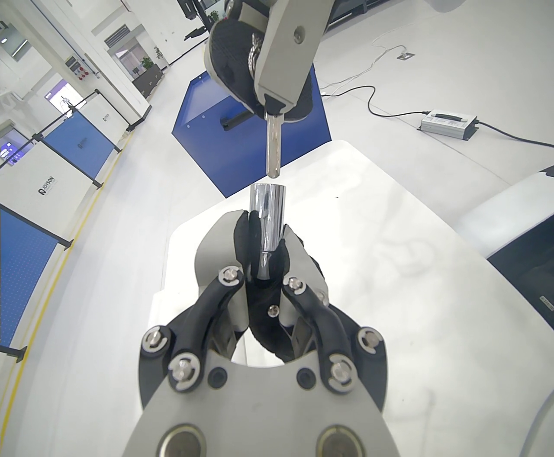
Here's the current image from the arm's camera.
Camera distance of the lock at pixel column 266, row 217? (in meters)
~0.11 metres
Camera distance of the key at pixel column 273, row 147? (in meters)
~0.11 metres
Camera distance of point column 320, row 313? (in meters)
~0.08 metres
Camera distance of point column 59, row 248? (in meters)
~2.70 metres
Camera distance of point column 365, row 83? (in meters)
~1.85 metres
Camera distance of point column 88, row 163? (in meters)
~3.67 metres
